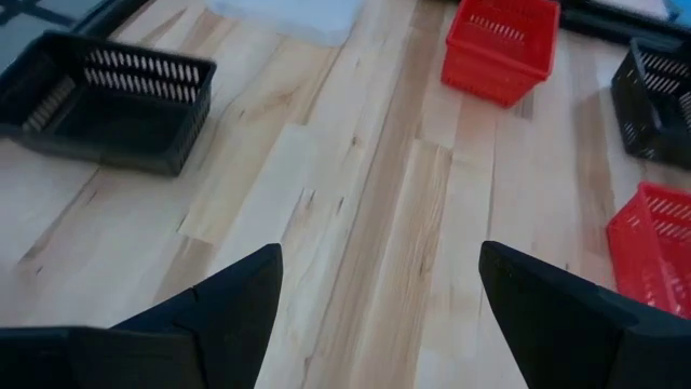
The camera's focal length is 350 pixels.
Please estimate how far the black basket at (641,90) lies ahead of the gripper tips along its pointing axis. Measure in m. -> Roughly 0.313 m
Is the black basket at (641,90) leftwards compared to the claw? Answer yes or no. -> No
